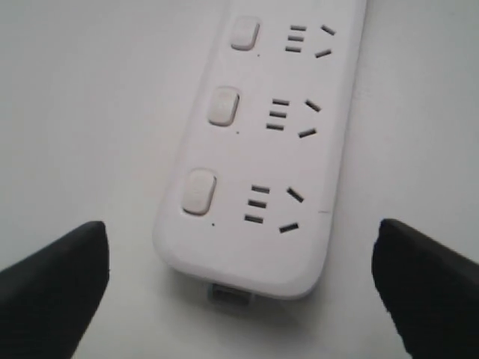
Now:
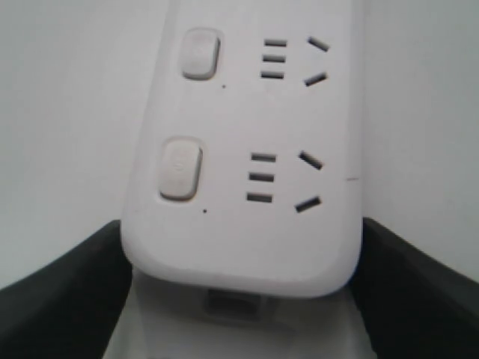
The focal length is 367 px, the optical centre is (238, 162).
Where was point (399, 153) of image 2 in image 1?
[394, 188]
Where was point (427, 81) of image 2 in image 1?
[423, 129]
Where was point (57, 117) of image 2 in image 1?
[126, 145]
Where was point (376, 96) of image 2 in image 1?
[378, 139]
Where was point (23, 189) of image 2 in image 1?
[100, 199]
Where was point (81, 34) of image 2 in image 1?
[147, 80]
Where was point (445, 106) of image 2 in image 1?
[436, 151]
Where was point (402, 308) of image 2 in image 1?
on the gripper
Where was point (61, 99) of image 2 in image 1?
[130, 131]
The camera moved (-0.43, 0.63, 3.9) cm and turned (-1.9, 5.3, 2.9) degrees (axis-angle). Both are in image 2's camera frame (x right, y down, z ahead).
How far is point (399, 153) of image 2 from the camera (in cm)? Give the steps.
Same point in image 1: (394, 188)
Lens distortion: small
With the camera's turn undone = (394, 188) rotated by (1.9, -5.3, -2.9) degrees = (356, 168)
Parallax in x = 356 − 399 = -43 px
Pixels from centre = 356 − 238 = 118 px
Depth = (focal length × move right − pixels from centre × move ahead) / parallax = (367 × (-0.43) − 118 × 3.9) / (-43) = (-157.81 − 460.2) / (-43) = -618.01 / (-43) = 14.4 cm
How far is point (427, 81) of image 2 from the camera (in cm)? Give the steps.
Same point in image 1: (423, 129)
Lens distortion: small
With the camera's turn undone = (423, 129) rotated by (1.9, -5.3, -2.9) degrees = (381, 110)
Parallax in x = 381 − 427 = -46 px
Pixels from centre = 381 − 238 = 143 px
Depth = (focal length × move right − pixels from centre × move ahead) / parallax = (367 × (-0.43) − 143 × 3.9) / (-46) = (-157.81 − 557.7) / (-46) = -715.51 / (-46) = 15.6 cm
